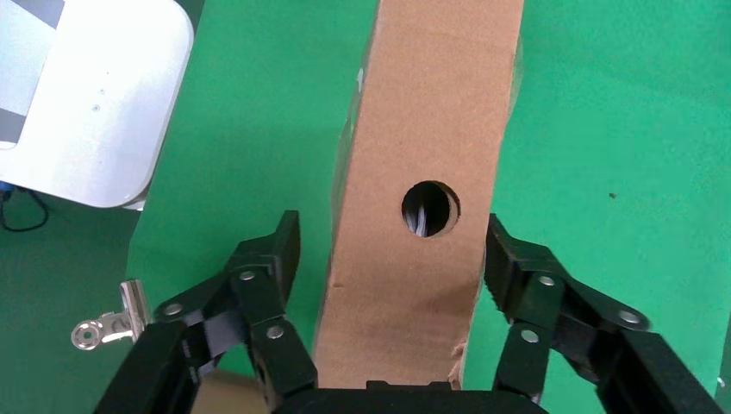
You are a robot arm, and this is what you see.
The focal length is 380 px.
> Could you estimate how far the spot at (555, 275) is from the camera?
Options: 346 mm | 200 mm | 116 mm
116 mm
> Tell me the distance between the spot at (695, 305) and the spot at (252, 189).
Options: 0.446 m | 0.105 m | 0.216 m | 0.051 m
0.446 m
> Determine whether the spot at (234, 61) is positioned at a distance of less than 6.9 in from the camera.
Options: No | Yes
No
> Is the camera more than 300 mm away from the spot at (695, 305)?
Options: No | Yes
Yes
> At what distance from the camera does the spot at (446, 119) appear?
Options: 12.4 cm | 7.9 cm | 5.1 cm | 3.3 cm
12.4 cm
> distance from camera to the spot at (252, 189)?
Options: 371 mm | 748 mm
371 mm
